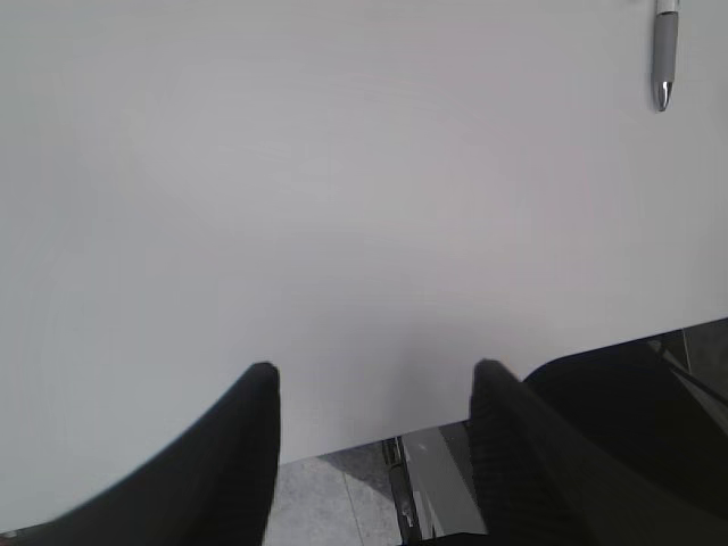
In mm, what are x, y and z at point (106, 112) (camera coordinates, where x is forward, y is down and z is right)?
(328, -83, -150)

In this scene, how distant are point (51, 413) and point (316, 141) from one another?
228 millimetres

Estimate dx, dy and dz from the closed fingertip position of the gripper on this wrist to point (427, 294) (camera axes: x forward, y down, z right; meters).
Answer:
(0.221, -0.008, 0.036)

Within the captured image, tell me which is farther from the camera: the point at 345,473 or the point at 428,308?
the point at 345,473

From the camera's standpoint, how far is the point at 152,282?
335mm

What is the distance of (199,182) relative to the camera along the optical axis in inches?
13.08

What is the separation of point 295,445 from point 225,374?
61 mm

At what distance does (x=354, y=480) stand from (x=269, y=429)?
3.913 feet

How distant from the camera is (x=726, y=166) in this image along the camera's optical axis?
1.124 feet

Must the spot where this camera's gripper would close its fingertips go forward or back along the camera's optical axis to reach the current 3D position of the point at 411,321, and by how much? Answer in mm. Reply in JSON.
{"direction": "forward", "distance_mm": 222}

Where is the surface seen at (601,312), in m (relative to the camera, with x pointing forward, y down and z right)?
(0.347, 0.035, 0.146)

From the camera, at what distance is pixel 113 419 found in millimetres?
341

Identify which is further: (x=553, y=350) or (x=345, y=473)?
(x=345, y=473)

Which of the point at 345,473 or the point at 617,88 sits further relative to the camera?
the point at 345,473

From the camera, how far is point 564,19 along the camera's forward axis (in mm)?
333

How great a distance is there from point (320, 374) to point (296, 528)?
3.355 ft

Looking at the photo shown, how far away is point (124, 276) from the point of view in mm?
334

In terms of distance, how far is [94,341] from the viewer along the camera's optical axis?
337mm

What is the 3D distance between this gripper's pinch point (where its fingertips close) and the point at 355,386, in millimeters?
229

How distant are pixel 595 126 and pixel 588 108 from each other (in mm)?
12

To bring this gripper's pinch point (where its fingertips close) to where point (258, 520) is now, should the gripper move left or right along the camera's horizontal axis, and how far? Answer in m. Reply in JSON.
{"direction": "left", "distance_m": 0.021}

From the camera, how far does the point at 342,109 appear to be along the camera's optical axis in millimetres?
332

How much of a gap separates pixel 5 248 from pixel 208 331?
5.00 inches

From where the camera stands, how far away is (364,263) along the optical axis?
1.111 feet

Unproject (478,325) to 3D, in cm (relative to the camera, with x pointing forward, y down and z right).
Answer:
(34.4, 4.4, 7.0)
